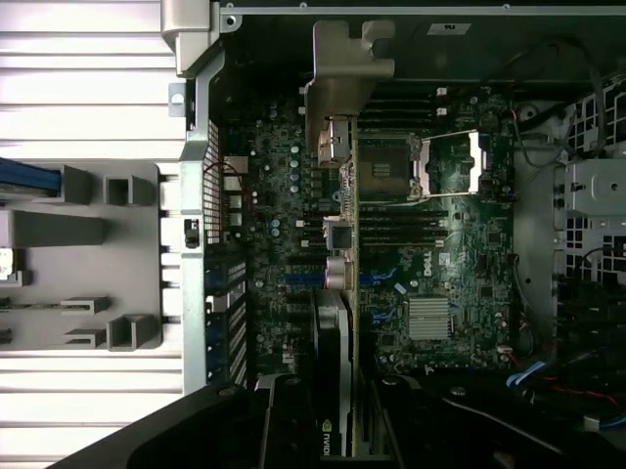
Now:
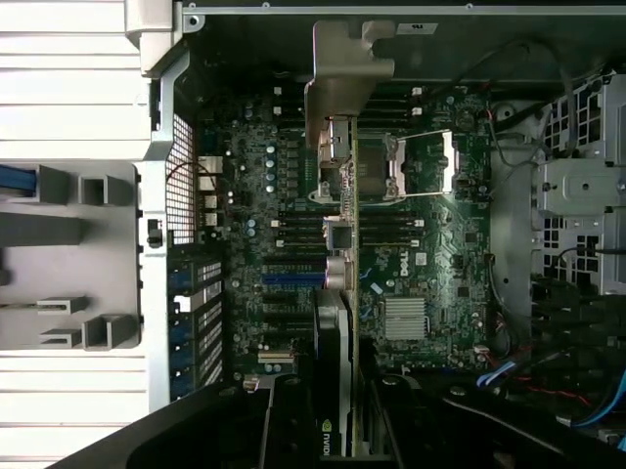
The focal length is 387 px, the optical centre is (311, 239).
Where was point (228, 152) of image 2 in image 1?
[252, 153]
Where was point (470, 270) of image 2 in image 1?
[494, 270]
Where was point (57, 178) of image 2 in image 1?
[80, 178]
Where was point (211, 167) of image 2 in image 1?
[238, 167]
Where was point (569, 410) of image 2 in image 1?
[597, 411]
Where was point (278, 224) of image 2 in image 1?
[303, 224]
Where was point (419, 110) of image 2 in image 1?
[443, 111]
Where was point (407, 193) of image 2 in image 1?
[431, 194]
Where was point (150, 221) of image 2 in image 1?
[186, 221]
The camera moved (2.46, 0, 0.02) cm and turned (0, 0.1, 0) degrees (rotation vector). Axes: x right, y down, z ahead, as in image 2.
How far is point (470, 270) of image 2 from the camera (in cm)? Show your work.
Match in image 1: (494, 270)
Lens distortion: small
Corrected for the turn = (494, 270) rotated by (0, -0.1, 0) degrees = (493, 270)
Parallax in x = 493 - 470 = 23 px
Pixels from centre = 493 - 311 = 182 px
Depth = (focal length * move right - pixels from centre * move ahead) / parallax = (387 * 2.46 - 182 * 0.02) / 23 = (952.02 - 3.64) / 23 = 948.38 / 23 = 41.2 cm
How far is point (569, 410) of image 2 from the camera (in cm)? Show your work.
Match in image 1: (597, 411)
Lens distortion: small
Corrected for the turn = (597, 411) rotated by (0, -0.1, 0) degrees = (596, 411)
Parallax in x = 596 - 569 = 27 px
Pixels from centre = 596 - 311 = 285 px
Depth = (focal length * move right - pixels from centre * move ahead) / parallax = (387 * 2.46 - 285 * 0.02) / 27 = (952.02 - 5.7) / 27 = 946.32 / 27 = 35.0 cm
